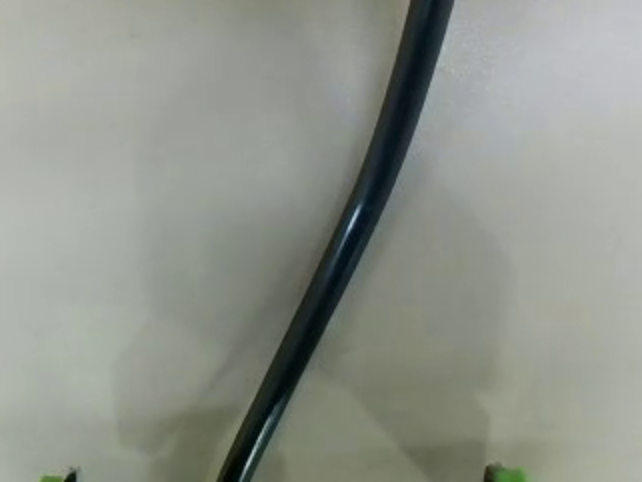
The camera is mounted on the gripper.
From the lens, the surface at column 115, row 219 is about 141 millimetres away.
In the real scene, the surface at column 595, row 205 and the surface at column 115, row 219 are separated by 95 millimetres, point to point.
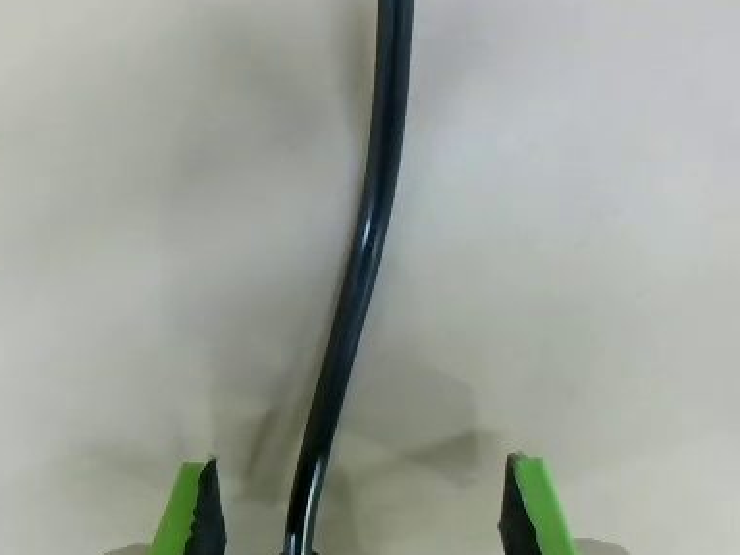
From the lens, the surface at column 611, row 184 is about 152 millimetres away.
In the real scene, the surface at column 114, row 403 and the surface at column 540, row 540 are separated by 102 millimetres, point to point.
